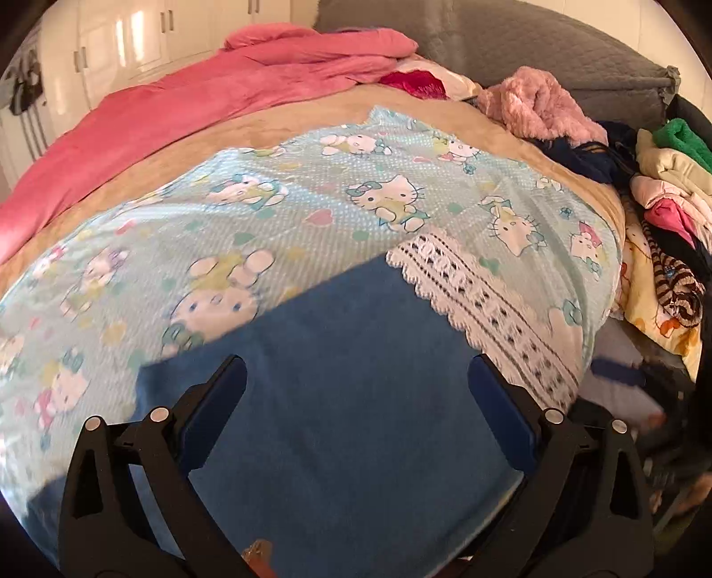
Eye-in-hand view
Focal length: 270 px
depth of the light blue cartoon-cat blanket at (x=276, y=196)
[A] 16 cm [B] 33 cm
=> [B]
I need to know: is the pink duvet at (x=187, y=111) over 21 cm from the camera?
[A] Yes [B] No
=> [A]
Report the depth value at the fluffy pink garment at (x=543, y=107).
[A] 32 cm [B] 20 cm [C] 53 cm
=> [C]
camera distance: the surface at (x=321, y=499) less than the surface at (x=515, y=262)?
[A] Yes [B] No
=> [A]
